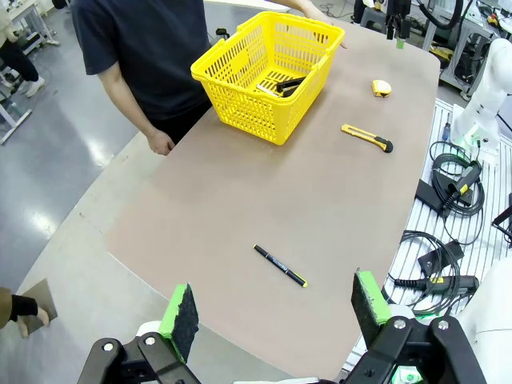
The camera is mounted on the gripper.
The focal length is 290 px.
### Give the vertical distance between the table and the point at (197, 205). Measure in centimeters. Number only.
0.0

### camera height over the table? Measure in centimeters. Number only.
57.0

